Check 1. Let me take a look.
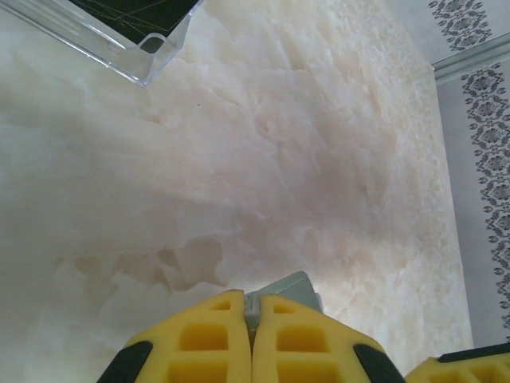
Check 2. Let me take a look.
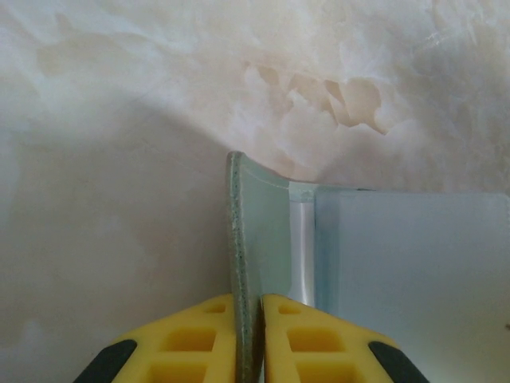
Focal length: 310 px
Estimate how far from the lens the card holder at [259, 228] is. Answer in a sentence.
The z-distance from the camera to the card holder at [259, 228] is 9.0cm.
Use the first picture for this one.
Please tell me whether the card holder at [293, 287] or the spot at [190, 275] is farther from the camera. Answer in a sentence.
Seen from the camera, of the card holder at [293, 287] and the spot at [190, 275] the further one is the spot at [190, 275].
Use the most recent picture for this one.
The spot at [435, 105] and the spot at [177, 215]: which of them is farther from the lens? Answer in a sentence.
Between the spot at [435, 105] and the spot at [177, 215], the more distant from the lens is the spot at [435, 105].
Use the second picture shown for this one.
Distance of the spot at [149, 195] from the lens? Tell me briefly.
The depth at the spot at [149, 195] is 10.1cm.
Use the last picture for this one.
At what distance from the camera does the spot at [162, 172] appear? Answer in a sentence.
The distance from the camera to the spot at [162, 172] comes out to 10.4cm.
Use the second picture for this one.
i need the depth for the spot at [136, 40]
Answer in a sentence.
The spot at [136, 40] has a depth from the camera of 10.2cm.
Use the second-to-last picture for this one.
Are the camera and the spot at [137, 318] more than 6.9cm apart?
Yes
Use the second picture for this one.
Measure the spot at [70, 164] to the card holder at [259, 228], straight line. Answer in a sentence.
A straight line from the spot at [70, 164] to the card holder at [259, 228] would be 5.8cm long.
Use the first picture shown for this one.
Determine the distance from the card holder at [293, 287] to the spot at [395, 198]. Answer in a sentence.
The vector from the card holder at [293, 287] to the spot at [395, 198] has a length of 30.7cm.
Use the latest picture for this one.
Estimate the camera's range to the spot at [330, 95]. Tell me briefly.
The spot at [330, 95] lies at roughly 14.6cm from the camera.
